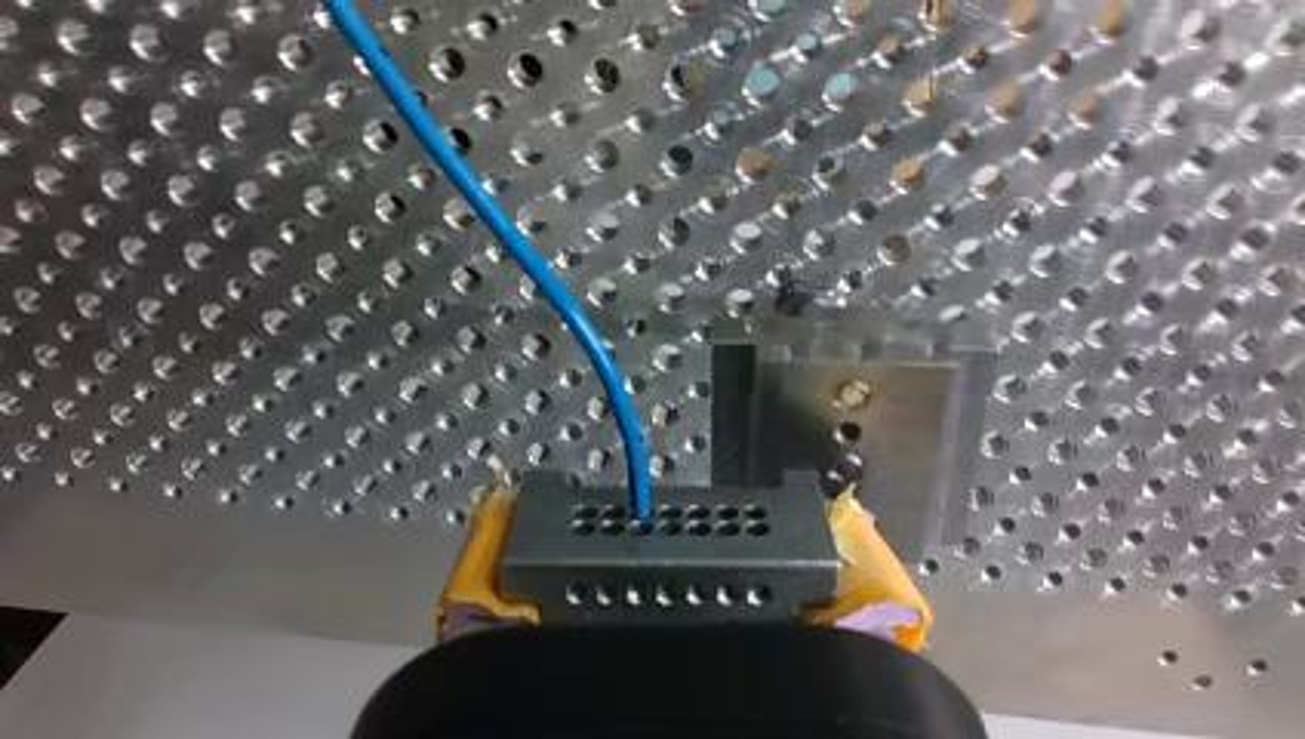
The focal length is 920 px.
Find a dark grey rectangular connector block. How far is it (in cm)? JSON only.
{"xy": [730, 558], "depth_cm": 11.5}
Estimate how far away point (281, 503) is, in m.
0.37
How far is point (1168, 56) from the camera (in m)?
0.25
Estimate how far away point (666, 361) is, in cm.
31.8
